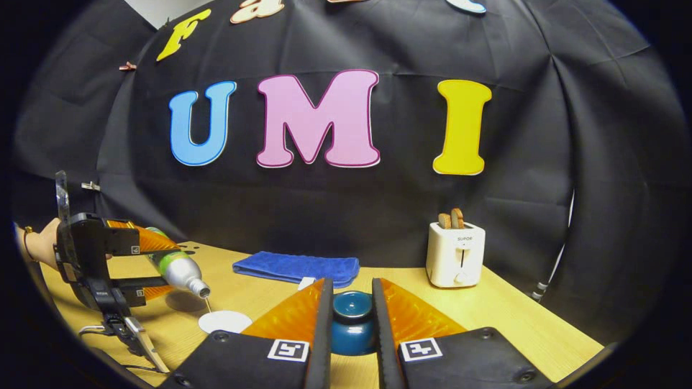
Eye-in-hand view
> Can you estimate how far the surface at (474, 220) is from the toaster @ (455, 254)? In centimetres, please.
Around 18.7 centimetres, point to point.
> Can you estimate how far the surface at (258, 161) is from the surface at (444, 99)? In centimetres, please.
Around 55.0 centimetres, point to point.
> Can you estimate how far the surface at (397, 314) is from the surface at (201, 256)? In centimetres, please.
Around 78.8 centimetres, point to point.
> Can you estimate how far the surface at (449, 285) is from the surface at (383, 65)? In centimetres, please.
Around 64.0 centimetres, point to point.
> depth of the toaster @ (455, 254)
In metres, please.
It's 0.412 metres away.
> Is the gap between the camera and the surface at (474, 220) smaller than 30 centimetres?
nope
